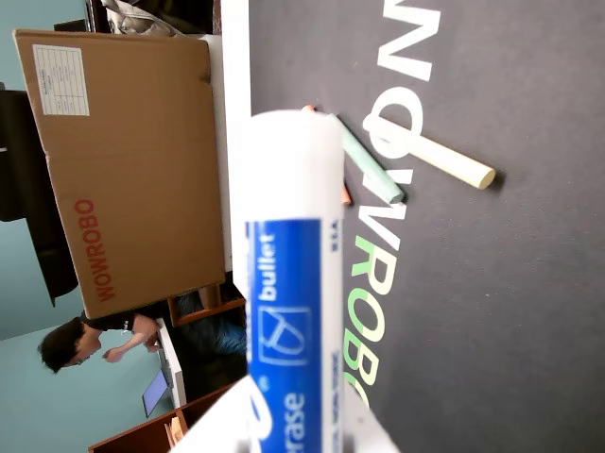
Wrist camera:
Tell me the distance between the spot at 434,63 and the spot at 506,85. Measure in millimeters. About 38 mm, straight-line.
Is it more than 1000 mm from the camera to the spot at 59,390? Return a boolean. True
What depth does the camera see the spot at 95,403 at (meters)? That's 2.201 m.
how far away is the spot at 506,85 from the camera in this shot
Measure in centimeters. It's 13.6 cm away.
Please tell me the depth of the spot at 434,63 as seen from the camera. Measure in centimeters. About 16.1 cm from the camera.
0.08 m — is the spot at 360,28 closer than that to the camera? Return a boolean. False
